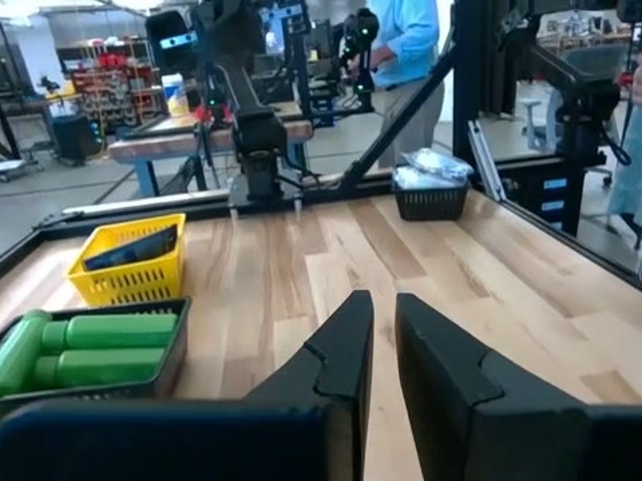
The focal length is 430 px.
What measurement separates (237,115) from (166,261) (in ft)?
1.042

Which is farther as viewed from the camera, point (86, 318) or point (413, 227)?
point (413, 227)

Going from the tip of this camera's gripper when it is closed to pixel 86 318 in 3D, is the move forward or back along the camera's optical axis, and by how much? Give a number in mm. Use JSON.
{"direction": "forward", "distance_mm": 240}

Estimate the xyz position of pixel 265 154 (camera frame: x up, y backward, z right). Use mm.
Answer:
(144, -734, -91)

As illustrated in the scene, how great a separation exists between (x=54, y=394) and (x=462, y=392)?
329 mm

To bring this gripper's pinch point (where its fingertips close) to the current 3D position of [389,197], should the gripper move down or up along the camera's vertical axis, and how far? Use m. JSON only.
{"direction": "up", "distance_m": 0.097}

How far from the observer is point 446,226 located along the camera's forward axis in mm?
610

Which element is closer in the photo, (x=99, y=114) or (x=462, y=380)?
(x=462, y=380)

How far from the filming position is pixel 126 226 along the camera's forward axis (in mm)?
599

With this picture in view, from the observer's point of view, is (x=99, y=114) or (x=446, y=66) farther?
(x=99, y=114)

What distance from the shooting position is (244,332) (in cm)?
42.5

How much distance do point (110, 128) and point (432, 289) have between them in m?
4.957

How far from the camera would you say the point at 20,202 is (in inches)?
162.96

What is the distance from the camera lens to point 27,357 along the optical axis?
0.324 metres

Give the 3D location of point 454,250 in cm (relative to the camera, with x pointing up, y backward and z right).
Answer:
(-1.3, -53.4, 16.7)

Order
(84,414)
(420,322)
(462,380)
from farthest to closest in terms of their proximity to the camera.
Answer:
1. (420,322)
2. (462,380)
3. (84,414)

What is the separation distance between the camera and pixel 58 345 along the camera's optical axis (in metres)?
0.342

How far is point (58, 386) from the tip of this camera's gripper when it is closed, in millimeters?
318

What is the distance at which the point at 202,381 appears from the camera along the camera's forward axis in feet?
1.195

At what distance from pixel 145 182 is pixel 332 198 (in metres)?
1.275

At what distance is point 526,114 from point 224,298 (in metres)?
3.687

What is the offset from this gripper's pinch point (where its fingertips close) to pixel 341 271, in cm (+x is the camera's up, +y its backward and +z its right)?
(-1.8, -41.1, 0.9)

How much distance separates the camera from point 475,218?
2.049ft

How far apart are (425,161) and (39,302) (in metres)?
0.538

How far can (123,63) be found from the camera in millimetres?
4443

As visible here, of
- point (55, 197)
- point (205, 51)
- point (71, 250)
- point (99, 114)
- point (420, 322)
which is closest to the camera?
point (420, 322)

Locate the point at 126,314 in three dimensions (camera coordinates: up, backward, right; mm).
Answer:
(-65, -390, -170)
